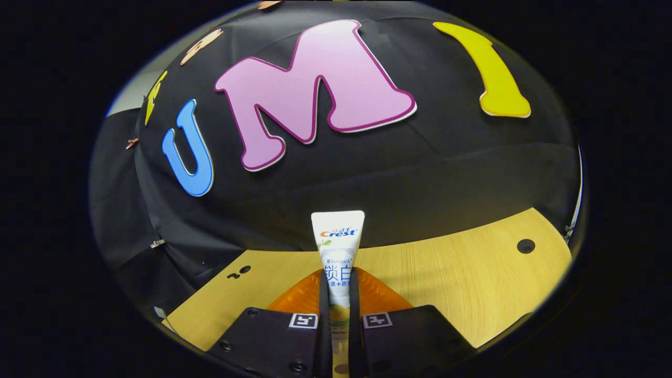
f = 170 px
(1) distance camera the spot at <285, 306>
(Unit: inches) Answer in a sentence.
Solution: Looking through the camera, the spot at <285, 306> is about 2.9 inches away.
(2) Find the distance between the spot at <270, 186> and the camera. (Unit: inches) Answer in a sentence.
Solution: The camera sees the spot at <270, 186> at a depth of 14.2 inches.
(3) Can you tell how far the spot at <324, 249> is from the camera, in inches? Answer in a sentence.
Solution: The distance from the camera to the spot at <324, 249> is 5.3 inches.
(4) Is the spot at <462, 143> nearer the camera than the spot at <317, 280>, or is it the reverse? Answer in a sentence.
Solution: In the comparison between the spot at <462, 143> and the spot at <317, 280>, the closer to the camera is the spot at <317, 280>.
